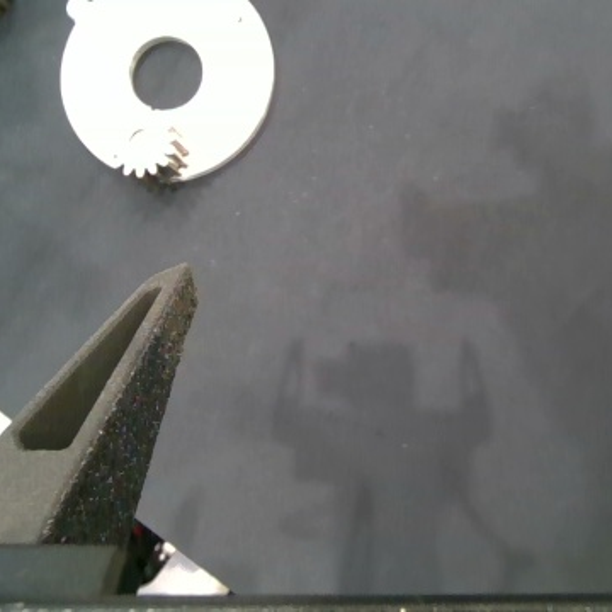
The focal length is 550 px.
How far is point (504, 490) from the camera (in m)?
0.34
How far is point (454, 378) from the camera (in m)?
0.35
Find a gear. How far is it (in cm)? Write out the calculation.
Pixel: (155, 153)
Endpoints: (123, 158), (186, 155)
Apparent size = sqrt((186 - 123)**2 + (158 - 155)**2) = 63 px
Physical size ~ 4.1 cm
Depth = focal length * physical size / apparent size = 550 * 4.1 / 63 = 35.8 cm
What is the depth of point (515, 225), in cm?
34.8
